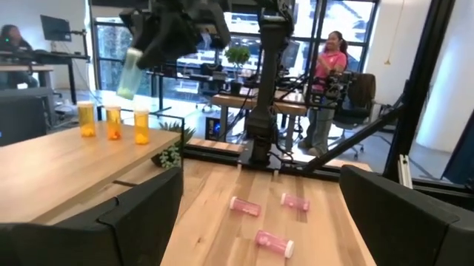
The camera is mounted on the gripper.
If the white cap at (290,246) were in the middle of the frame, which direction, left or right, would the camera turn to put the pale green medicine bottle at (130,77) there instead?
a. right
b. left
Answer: b
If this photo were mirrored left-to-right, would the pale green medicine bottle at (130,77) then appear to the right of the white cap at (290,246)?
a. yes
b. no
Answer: a
